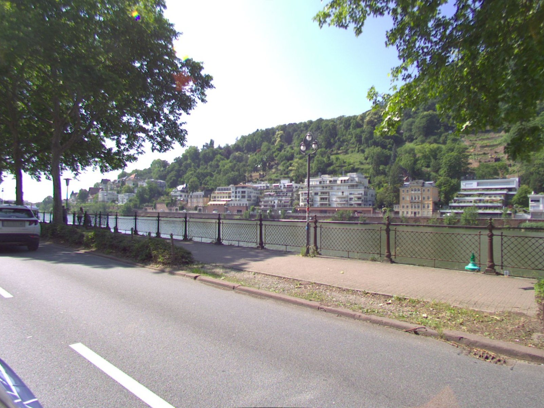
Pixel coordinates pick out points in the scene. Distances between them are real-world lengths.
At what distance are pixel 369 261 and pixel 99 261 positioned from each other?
8.23 metres

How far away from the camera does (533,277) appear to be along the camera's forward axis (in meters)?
7.54

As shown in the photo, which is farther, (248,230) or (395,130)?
(248,230)

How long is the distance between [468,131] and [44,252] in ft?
45.3

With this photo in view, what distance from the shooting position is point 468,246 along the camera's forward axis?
830 cm

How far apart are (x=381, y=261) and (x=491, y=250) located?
2816 millimetres

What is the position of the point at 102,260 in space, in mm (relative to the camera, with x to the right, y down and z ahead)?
(-5418, 1770, 10866)

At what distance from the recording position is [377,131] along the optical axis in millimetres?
7986

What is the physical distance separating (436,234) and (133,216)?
16.4 meters

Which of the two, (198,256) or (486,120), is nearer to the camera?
(486,120)

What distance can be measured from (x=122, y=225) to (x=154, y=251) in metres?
12.0

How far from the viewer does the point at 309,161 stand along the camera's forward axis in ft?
36.1

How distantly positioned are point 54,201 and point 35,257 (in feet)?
44.4

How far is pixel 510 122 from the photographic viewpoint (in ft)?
26.1

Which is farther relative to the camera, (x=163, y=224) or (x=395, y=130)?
(x=163, y=224)

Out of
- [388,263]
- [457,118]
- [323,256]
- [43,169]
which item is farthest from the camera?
[43,169]

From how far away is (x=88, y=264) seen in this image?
10053mm

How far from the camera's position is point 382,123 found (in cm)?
841

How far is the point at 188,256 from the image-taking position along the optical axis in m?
9.88

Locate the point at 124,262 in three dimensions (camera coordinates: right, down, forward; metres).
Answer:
(-4.51, 1.75, 10.38)

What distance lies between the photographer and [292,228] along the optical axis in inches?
473

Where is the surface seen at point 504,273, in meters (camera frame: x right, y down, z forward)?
(5.36, 1.57, 7.85)

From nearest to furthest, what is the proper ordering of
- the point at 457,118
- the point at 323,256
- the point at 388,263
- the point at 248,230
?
the point at 457,118, the point at 388,263, the point at 323,256, the point at 248,230
